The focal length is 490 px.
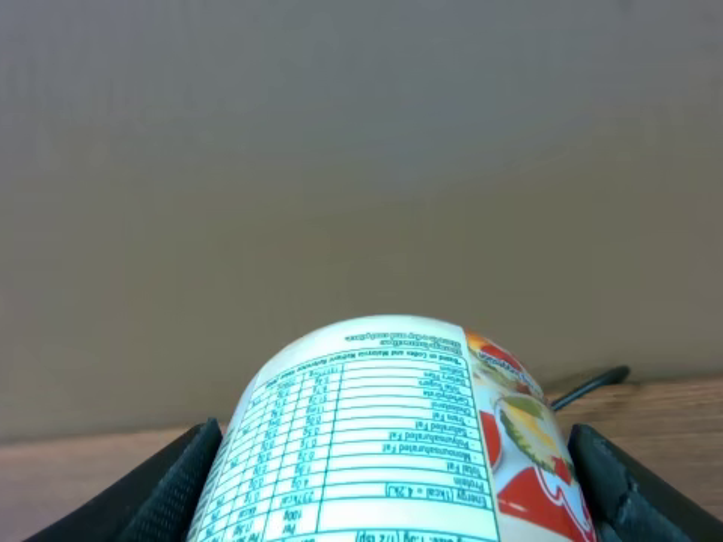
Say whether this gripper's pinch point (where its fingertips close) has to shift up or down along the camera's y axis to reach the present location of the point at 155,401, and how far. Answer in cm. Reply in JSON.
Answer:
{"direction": "down", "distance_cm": 4.4}

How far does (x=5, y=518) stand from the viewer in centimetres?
28.2

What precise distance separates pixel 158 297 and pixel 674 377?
291 mm

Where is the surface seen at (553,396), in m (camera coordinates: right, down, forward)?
(0.113, 0.074, 0.280)

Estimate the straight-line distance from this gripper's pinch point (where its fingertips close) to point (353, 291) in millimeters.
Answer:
158

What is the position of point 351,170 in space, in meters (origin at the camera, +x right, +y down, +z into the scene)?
(-0.004, -0.044, 0.214)

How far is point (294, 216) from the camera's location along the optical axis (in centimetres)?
22.8

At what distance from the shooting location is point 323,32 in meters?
0.184

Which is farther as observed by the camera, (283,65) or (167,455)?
(283,65)

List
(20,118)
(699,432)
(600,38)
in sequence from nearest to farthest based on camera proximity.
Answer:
(600,38), (20,118), (699,432)

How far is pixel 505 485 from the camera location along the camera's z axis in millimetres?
67

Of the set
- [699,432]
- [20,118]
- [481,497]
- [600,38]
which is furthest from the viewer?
[699,432]

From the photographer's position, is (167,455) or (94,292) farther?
(94,292)

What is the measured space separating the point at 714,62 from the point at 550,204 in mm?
82

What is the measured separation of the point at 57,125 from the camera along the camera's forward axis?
0.211m

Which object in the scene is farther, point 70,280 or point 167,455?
point 70,280

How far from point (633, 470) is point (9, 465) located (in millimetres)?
366

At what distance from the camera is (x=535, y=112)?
7.67 inches

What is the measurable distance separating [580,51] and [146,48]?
16.7 cm

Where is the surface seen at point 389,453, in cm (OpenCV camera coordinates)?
(0.4, 2.5, 6.8)

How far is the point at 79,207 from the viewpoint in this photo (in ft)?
0.761

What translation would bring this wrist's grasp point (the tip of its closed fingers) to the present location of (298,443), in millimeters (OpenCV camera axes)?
(-15, -9, -22)

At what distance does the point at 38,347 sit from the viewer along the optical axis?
283 millimetres

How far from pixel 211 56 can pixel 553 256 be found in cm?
17.4

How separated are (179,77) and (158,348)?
0.492 ft

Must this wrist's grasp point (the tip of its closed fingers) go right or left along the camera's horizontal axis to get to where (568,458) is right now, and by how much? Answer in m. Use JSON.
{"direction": "right", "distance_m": 0.029}

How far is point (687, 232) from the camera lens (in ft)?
0.722
